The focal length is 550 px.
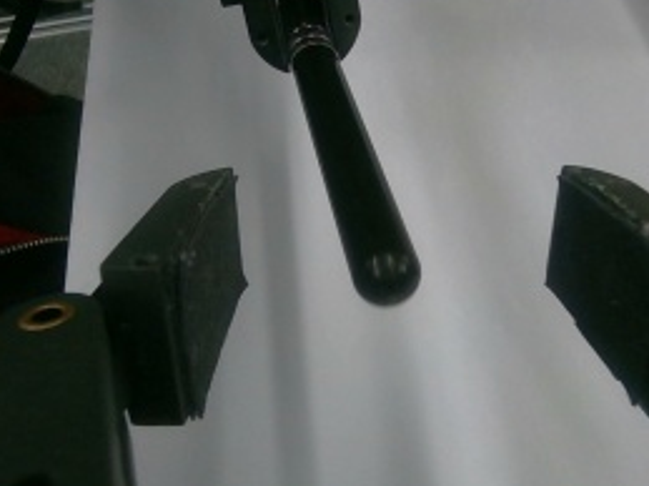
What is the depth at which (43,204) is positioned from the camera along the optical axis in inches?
11.35

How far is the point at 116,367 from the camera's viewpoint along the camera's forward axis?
70mm

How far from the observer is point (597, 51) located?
9.58 inches

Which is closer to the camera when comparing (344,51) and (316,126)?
(316,126)

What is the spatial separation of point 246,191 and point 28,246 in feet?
0.33

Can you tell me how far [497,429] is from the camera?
18.1cm

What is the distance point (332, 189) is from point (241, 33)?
198 millimetres

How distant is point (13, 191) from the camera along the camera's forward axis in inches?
11.35

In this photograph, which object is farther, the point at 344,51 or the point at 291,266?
the point at 291,266

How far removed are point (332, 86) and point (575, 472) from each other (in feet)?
0.47

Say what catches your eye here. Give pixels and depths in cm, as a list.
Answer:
- brush handle (354,186): 10.2 cm

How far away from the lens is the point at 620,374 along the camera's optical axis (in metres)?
0.08

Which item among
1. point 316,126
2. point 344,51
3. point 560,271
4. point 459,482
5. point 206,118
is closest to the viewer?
point 560,271

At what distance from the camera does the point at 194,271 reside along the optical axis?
0.264 ft

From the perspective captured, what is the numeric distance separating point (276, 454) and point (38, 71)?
1.12 meters

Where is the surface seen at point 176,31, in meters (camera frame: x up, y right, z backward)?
(0.109, -0.075, -0.280)

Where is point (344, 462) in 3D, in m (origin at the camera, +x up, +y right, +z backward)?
(-0.072, 0.007, -0.183)

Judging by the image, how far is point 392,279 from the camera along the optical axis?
0.291ft
